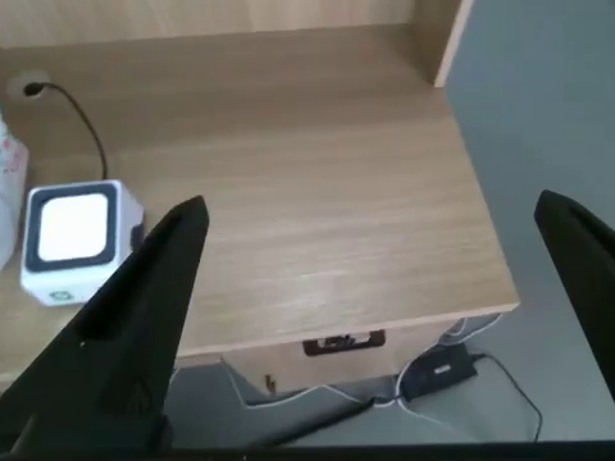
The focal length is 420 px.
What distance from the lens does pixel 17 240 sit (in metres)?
0.483

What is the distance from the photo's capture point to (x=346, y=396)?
1063 mm

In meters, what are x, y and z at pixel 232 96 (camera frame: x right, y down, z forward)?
(-0.103, -0.188, 0.590)

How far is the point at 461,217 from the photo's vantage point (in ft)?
1.669

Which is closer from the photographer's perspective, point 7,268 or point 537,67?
point 7,268

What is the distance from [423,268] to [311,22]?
42.1cm

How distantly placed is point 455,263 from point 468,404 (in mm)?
807

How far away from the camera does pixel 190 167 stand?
0.537m

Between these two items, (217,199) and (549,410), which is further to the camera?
(549,410)

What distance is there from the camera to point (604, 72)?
164.1 cm

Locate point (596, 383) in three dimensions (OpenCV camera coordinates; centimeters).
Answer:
(82.5, 43.8, 111.8)

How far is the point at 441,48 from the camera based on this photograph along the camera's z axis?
0.560 metres

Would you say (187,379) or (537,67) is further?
(537,67)

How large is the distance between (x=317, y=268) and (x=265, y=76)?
307 mm

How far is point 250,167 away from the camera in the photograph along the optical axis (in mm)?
537

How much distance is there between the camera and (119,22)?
613 millimetres

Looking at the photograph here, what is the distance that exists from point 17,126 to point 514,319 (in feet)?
4.074
